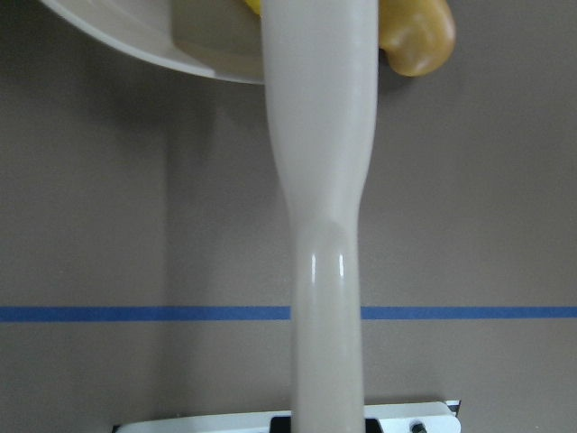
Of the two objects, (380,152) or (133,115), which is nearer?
(133,115)

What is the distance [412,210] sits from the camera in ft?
0.874

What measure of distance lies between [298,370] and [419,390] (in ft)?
0.749

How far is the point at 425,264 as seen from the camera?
0.282 m

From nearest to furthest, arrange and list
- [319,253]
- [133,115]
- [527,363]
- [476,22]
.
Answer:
[319,253] → [133,115] → [476,22] → [527,363]

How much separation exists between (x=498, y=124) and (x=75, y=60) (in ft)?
0.790

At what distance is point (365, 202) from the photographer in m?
0.258

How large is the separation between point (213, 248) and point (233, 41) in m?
0.114

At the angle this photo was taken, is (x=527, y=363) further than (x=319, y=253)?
Yes

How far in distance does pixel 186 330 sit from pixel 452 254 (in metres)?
0.183

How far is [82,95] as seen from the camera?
20.6 cm

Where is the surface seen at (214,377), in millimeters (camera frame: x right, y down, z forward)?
(-50, 107, 276)

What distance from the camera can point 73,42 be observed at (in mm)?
198

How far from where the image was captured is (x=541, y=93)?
0.258 m

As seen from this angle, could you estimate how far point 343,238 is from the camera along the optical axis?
5.21 inches

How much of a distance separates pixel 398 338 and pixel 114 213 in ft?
0.679

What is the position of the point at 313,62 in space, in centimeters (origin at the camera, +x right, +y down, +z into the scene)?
(0.7, -4.8, 13.2)

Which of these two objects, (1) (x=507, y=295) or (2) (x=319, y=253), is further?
(1) (x=507, y=295)

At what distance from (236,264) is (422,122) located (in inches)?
5.52

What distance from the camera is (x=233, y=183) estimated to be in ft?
0.776

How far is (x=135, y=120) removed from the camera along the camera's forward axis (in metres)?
0.215

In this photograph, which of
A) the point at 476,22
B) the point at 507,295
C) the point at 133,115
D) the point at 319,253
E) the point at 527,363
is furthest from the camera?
the point at 527,363

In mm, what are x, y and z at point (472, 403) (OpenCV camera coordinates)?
(147, 152, 335)
